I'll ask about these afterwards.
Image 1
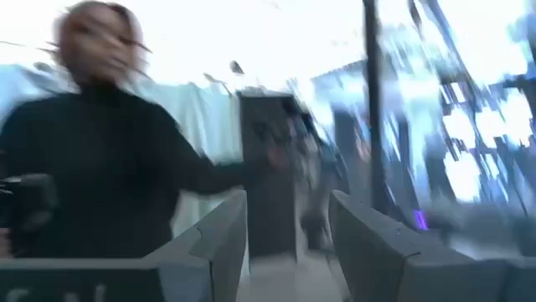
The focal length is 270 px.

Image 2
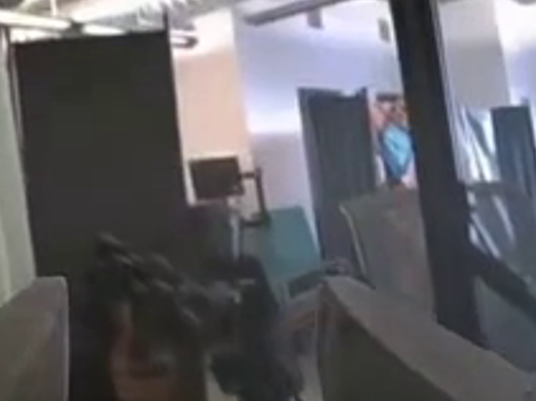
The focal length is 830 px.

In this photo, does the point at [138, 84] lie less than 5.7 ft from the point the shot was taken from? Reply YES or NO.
NO
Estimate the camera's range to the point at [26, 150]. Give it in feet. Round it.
About 9 ft
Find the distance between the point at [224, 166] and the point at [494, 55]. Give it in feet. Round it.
About 6 ft
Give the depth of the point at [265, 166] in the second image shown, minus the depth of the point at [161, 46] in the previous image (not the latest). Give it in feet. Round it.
8 ft
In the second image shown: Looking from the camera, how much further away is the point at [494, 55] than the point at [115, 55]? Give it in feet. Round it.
About 8 ft
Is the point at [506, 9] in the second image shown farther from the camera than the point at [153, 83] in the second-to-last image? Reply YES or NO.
YES
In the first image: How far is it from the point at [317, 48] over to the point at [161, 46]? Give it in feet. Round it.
About 6 ft
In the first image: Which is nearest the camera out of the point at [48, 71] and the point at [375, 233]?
The point at [375, 233]
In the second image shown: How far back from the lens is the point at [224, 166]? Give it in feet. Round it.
About 17 ft
